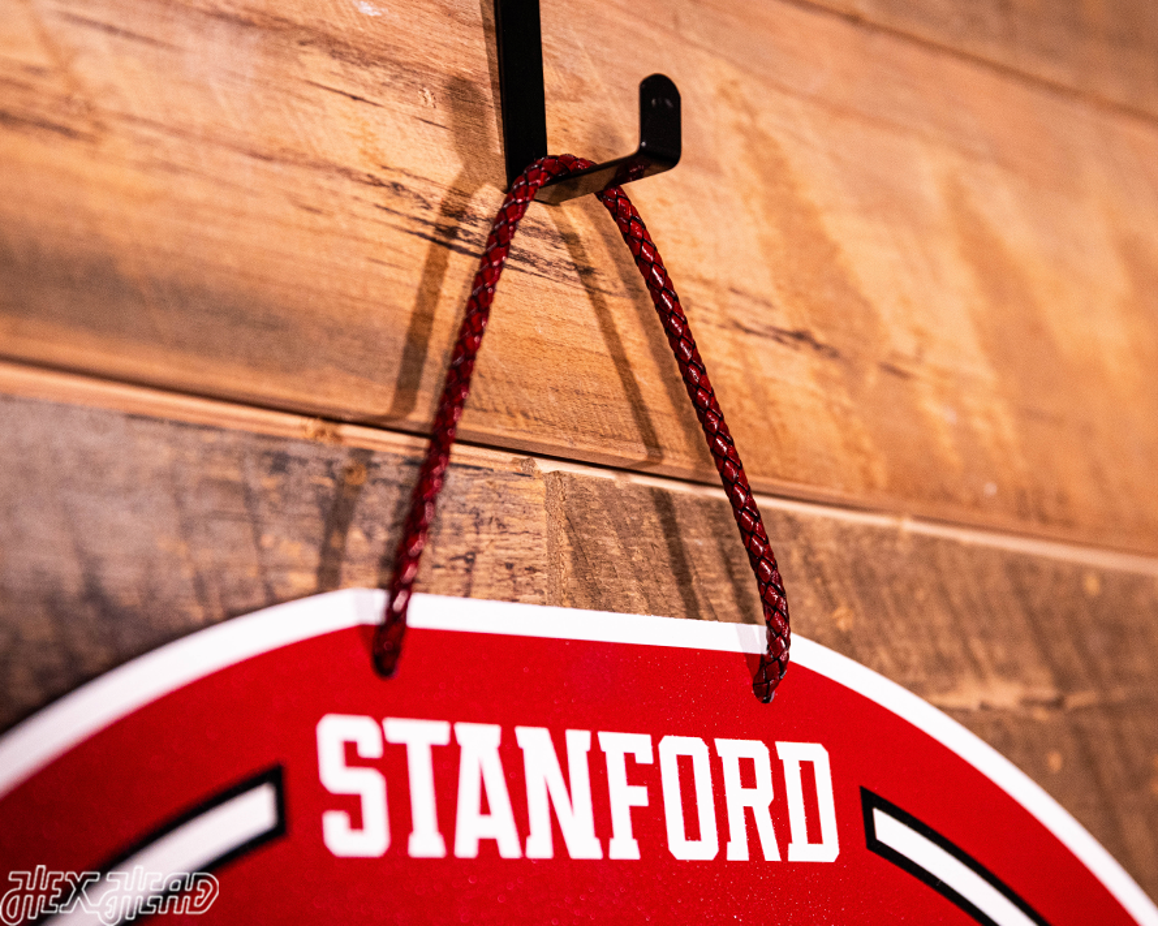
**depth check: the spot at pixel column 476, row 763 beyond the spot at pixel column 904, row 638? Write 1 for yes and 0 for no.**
0

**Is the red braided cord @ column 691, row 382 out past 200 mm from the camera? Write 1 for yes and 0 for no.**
1

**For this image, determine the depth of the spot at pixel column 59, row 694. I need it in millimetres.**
261

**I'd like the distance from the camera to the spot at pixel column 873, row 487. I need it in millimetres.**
363

